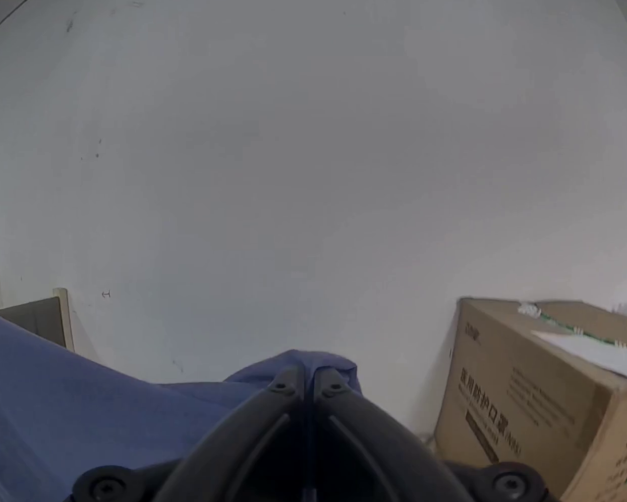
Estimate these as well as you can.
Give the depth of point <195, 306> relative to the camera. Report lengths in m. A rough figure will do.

0.89

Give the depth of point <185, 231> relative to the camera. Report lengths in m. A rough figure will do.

0.88

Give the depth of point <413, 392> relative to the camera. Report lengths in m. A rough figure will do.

0.84

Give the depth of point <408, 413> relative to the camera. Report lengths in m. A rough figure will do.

0.85

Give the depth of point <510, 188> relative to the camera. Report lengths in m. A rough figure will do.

0.78

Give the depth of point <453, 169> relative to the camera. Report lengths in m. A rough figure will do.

0.79

